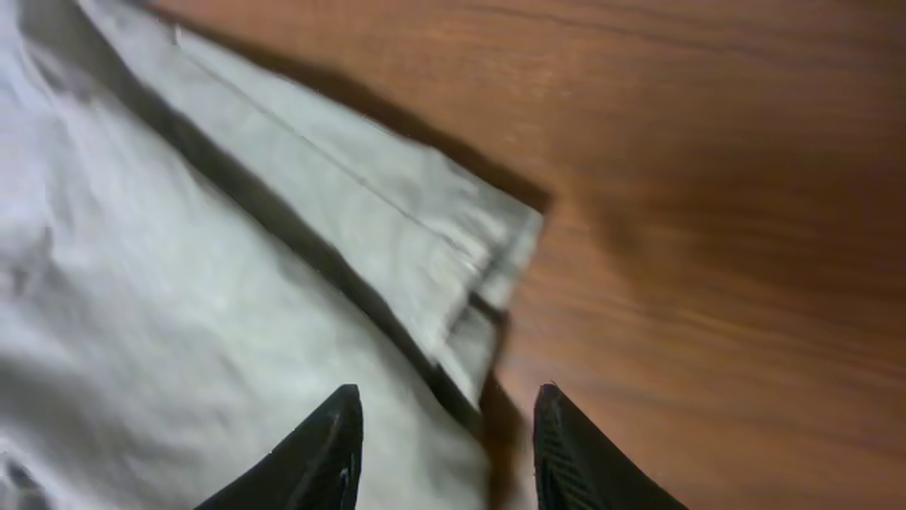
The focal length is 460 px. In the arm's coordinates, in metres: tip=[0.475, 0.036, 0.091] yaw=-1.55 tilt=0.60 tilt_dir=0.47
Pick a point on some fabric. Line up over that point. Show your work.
Fabric: at (252, 248)
Spot straight below the gripper: (517, 363)
Offset right in the picture ≈ -0.125 m
Offset up in the picture ≈ 0.050 m
Picture right, in the arm's axes = (cos(yaw), sin(yaw)) = (cos(-1.55), sin(-1.55)) = (0.021, -1.000)
Picture up, in the arm's axes = (-sin(yaw), cos(yaw)) = (1.000, 0.021)
Move = offset right * picture right + offset up * picture up = -0.125 * (0.021, -1.000) + 0.050 * (1.000, 0.021) = (0.047, 0.126) m
New position = tip + move = (0.475, 0.036) + (0.047, 0.126) = (0.522, 0.162) m
Distance to move = sqrt(0.047^2 + 0.126^2) = 0.134 m
Lined up to begin with (within 0.02 m)? 0.134 >= 0.02, so no
